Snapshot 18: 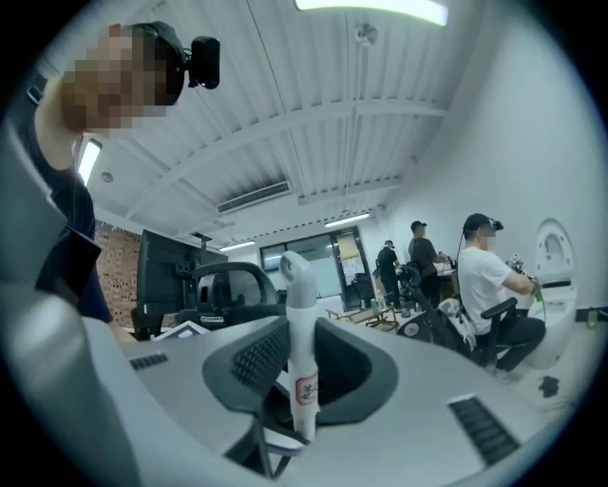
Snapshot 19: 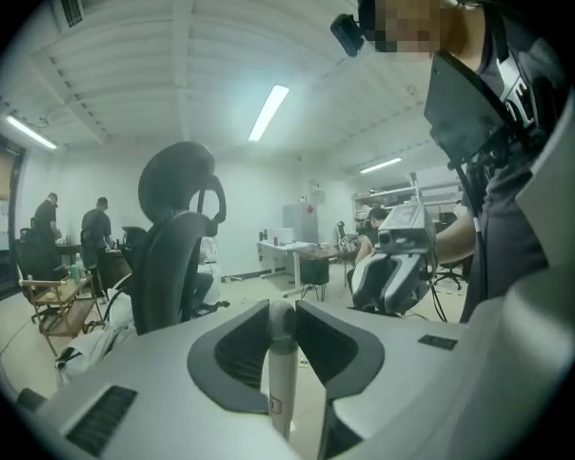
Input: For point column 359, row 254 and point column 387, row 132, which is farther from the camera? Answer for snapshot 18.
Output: point column 359, row 254
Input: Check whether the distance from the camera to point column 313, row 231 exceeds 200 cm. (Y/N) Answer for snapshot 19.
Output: Y
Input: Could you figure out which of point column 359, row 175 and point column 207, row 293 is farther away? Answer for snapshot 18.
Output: point column 359, row 175
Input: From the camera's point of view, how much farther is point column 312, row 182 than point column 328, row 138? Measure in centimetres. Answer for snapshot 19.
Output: 66
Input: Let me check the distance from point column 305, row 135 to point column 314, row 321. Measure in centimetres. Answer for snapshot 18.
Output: 213
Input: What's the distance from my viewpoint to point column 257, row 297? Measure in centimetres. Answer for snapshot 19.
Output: 205
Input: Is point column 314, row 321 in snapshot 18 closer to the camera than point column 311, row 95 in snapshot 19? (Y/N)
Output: Y
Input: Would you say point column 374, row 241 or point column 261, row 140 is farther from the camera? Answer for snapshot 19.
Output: point column 261, row 140
